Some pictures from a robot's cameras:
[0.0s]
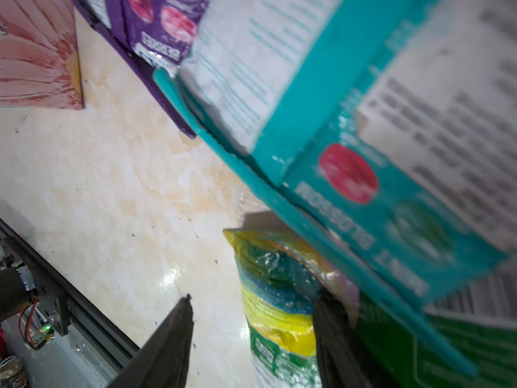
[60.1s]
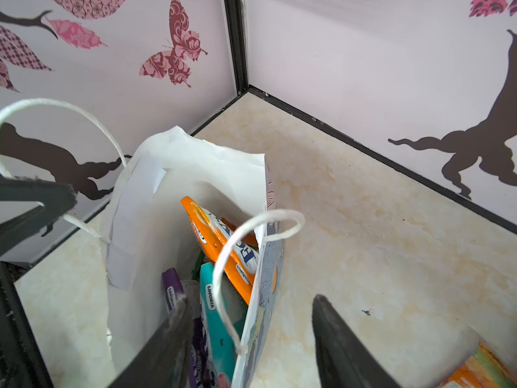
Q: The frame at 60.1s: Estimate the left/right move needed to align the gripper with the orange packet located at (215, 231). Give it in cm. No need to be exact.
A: 4 centimetres left
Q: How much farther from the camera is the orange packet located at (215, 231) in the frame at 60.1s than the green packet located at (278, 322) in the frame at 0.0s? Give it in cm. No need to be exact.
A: 14 centimetres
